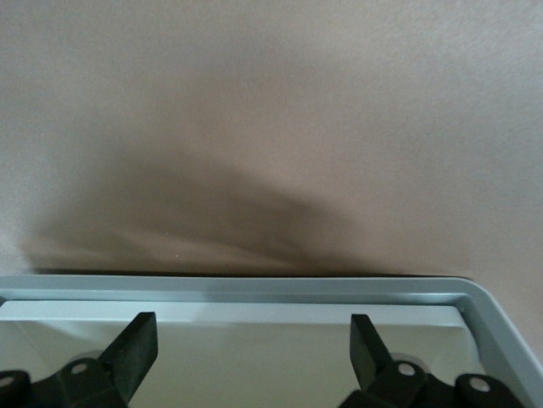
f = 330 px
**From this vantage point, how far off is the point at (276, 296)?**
about 17 centimetres

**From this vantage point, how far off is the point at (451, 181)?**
about 15 centimetres

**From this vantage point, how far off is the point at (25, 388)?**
about 10 centimetres

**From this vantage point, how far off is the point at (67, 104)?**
about 14 centimetres

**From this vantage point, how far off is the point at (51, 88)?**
about 13 centimetres

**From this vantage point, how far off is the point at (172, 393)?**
about 23 centimetres

